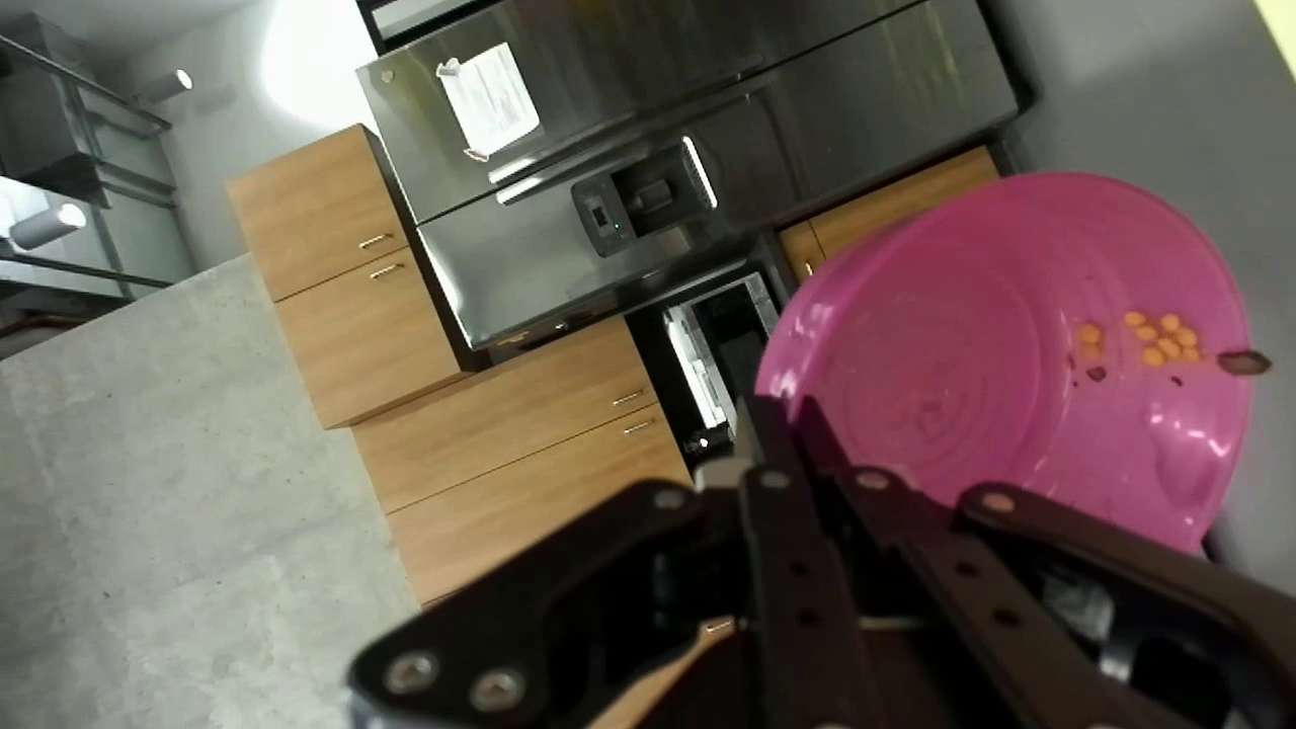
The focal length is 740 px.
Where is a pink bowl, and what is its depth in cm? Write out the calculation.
Position in the image: (932, 335)
Opposite edges: (807, 281), (1250, 405)
Apparent size = sqrt((1250 - 807)**2 + (405 - 281)**2) = 460 px
True size ~ 11.1 cm
Depth = focal length * true size / apparent size = 740 * 11.1 / 460 = 17.9 cm
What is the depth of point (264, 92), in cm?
541.9
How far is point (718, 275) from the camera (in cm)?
275.2
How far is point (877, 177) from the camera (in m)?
2.183
